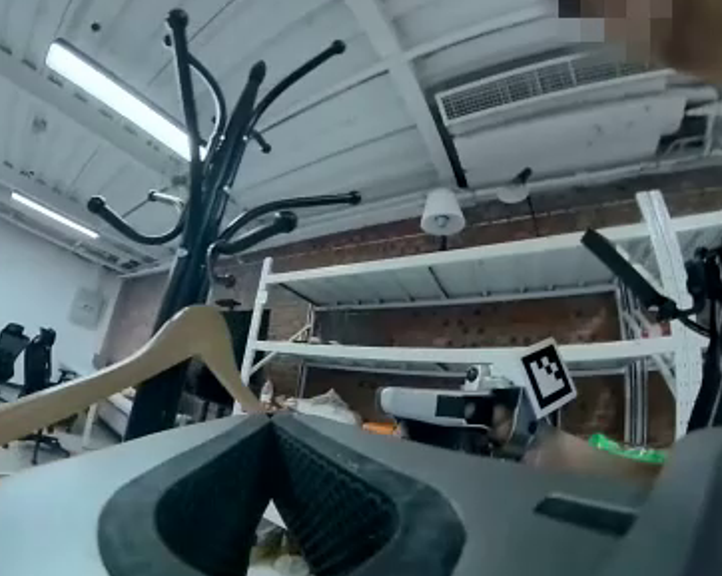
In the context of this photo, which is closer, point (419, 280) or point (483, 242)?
point (419, 280)

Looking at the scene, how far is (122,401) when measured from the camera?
6.696 ft

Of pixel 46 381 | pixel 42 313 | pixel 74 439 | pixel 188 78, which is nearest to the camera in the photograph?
pixel 188 78

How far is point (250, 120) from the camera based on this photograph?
0.380m

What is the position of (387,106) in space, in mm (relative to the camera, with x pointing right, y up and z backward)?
(225, 1139, -1789)

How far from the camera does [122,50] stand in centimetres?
113.1

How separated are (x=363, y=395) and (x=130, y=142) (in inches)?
102.91

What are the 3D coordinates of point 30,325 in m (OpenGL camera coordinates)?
(-4.877, -0.694, -2.770)

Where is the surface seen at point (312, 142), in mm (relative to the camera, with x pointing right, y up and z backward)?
(-316, 1080, -2078)

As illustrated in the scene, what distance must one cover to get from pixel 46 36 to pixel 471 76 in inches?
105.09

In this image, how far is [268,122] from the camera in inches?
72.88

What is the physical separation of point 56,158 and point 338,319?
330.6cm

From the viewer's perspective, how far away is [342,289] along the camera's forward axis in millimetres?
1915

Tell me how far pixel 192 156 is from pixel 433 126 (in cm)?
172.6

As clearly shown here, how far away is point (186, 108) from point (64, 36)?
2176mm

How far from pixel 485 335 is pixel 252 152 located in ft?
6.868

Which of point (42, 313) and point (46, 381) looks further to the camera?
point (42, 313)

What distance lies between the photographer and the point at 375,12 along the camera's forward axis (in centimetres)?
105.2

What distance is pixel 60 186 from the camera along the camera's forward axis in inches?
90.87

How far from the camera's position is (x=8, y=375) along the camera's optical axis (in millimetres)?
2078

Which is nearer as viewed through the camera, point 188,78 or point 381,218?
point 188,78

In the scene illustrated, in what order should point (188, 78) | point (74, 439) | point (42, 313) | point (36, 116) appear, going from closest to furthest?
point (188, 78) → point (36, 116) → point (74, 439) → point (42, 313)

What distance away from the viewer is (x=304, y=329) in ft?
7.294
